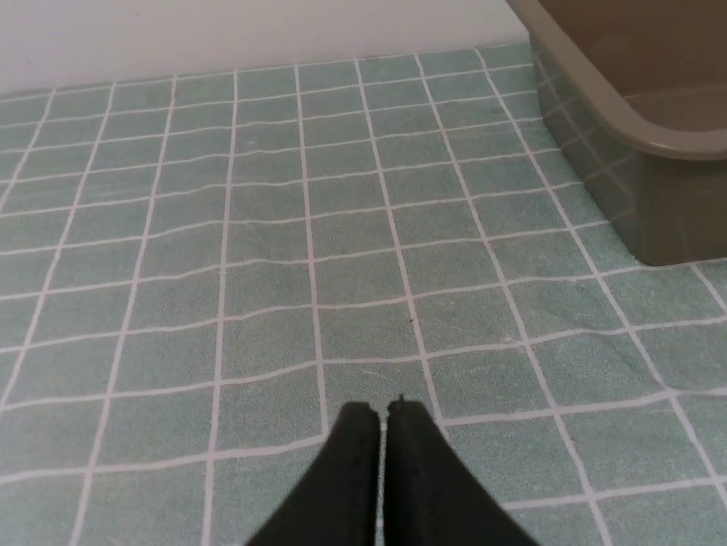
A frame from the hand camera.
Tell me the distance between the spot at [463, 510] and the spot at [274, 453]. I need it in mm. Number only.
200
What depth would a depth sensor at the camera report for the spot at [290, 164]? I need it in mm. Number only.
432
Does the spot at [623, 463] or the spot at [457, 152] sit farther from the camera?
spot at [457, 152]
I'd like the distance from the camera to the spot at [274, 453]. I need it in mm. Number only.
270
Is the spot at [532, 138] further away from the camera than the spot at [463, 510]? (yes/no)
Yes
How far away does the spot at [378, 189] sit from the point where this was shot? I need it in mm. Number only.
408
